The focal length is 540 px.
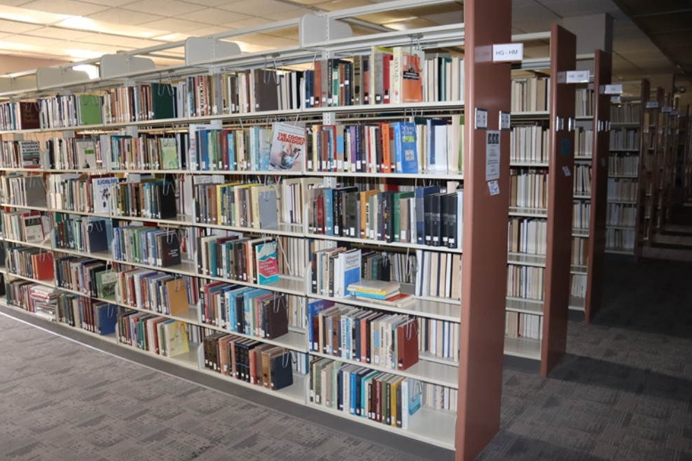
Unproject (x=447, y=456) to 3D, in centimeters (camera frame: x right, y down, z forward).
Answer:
(56, 126, 302)

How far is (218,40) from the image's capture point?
4279 millimetres

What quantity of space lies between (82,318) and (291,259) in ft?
8.28

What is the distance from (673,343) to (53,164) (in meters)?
6.13

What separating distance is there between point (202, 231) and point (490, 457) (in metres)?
2.66

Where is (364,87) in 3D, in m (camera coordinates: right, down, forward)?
(0.11, -0.84, 3.19)

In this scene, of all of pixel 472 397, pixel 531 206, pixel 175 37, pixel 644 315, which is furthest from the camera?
pixel 175 37

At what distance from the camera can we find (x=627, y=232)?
818 cm

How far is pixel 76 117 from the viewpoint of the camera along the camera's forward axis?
5080 millimetres

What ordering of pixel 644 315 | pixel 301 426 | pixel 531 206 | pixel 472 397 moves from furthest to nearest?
1. pixel 644 315
2. pixel 531 206
3. pixel 301 426
4. pixel 472 397

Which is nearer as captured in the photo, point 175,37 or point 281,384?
point 281,384

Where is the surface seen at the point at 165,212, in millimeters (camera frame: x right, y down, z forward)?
(-1480, -148, 4445)

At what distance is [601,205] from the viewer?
5.12m

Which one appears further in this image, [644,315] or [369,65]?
[644,315]

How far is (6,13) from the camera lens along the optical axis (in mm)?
6352

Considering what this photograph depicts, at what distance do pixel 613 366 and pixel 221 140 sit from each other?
3.55 meters

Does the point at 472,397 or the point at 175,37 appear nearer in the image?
the point at 472,397

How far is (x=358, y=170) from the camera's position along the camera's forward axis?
3.31 meters

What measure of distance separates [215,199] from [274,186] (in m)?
0.50

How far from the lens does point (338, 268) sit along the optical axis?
3.34 m

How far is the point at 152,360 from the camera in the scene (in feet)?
15.0

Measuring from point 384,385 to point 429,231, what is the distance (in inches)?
37.8

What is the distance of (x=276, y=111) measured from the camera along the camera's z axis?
3.61m
